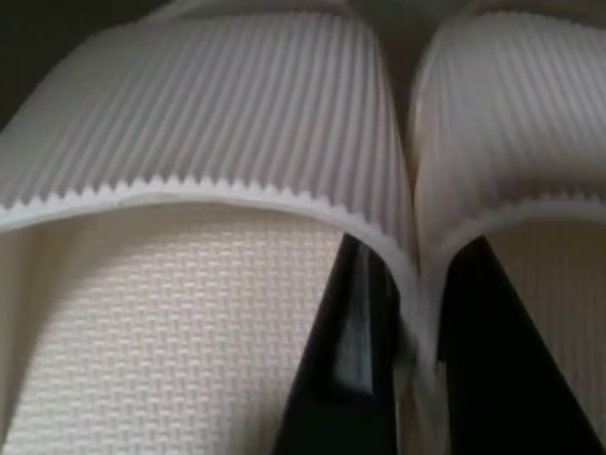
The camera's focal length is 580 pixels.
Input: depth of the spot at pixel [41, 32]
Tell me briefly.
Output: Looks like 9 inches.
Input: Where along the depth axis is the spot at pixel [36, 53], counting from the camera? Tell me briefly.
Output: That's 9 inches.
Input: What's the depth to the spot at pixel [30, 34]? Tell me briefly.
Output: 9 inches, roughly.
